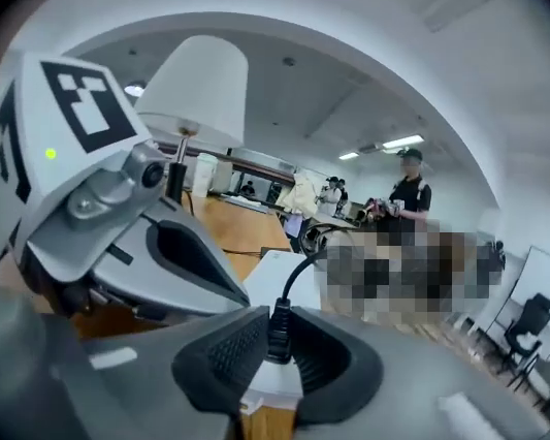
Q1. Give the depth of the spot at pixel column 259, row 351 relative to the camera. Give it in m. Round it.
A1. Approximately 0.08 metres.

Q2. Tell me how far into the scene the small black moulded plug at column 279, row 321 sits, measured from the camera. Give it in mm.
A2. Approximately 97 millimetres.

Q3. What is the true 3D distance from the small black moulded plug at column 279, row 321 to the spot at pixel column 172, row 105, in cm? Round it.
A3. Approximately 26 centimetres.

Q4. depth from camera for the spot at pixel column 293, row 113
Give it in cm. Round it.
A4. Approximately 413 centimetres.

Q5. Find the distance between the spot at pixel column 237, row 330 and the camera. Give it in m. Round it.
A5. Approximately 0.07 metres.

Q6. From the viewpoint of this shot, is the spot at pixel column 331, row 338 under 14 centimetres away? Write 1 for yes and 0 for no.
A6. 1

